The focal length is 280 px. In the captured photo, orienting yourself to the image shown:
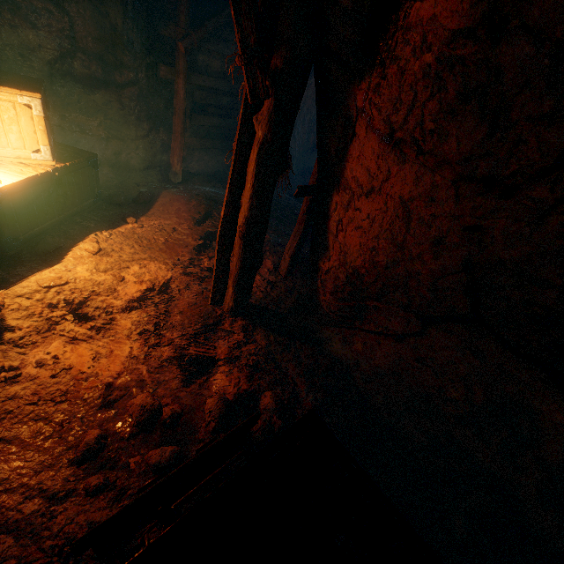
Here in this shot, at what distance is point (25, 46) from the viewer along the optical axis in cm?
455

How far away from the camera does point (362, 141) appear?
240cm

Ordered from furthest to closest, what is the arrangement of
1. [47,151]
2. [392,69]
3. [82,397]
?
[47,151] → [82,397] → [392,69]

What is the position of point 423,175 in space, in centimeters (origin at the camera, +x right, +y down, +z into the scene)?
(106, -79, 211)

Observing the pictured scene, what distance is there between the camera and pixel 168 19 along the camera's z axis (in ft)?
17.8

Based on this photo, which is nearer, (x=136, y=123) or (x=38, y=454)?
(x=38, y=454)

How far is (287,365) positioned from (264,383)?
1.74 ft

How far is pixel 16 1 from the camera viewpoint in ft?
13.8

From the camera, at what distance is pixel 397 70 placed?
201 centimetres

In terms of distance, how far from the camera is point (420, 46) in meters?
1.82

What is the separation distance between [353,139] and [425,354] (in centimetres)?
216

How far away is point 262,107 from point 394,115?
1.25 metres

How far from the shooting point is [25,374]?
109 inches

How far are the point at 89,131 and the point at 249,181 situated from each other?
5.31 m

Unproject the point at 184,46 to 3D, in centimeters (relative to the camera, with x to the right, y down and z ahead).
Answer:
(-190, -459, 549)

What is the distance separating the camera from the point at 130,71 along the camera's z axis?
5.60 m

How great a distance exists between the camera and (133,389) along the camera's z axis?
9.40 ft

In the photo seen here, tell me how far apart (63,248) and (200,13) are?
18.5 feet

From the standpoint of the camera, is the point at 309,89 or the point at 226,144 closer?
the point at 226,144

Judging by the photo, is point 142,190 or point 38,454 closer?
point 38,454

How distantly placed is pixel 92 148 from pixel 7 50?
191 cm

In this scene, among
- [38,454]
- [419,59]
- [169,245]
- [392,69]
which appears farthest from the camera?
[169,245]

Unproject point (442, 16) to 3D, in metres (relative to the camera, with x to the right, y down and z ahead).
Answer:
(0.94, -1.56, 1.65)
